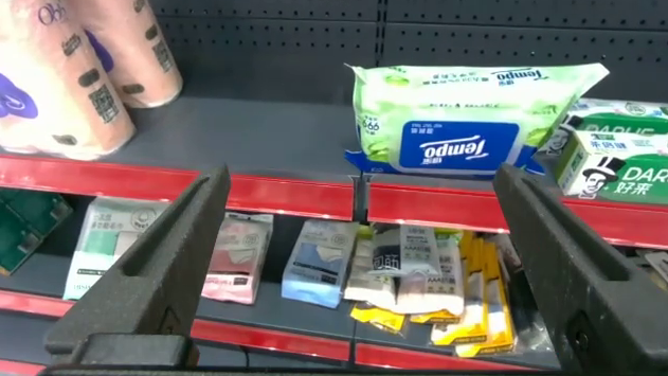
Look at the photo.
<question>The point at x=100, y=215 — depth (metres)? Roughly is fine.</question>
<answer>0.75</answer>
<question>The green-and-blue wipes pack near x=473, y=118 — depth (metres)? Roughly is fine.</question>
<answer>0.29</answer>
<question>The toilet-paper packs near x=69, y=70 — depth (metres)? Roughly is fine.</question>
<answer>0.34</answer>
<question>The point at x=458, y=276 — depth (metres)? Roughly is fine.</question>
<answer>0.70</answer>
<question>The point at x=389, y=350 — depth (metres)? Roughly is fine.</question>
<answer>0.70</answer>
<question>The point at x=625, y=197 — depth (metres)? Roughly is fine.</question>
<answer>0.33</answer>
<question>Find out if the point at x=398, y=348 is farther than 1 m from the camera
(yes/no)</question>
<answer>no</answer>
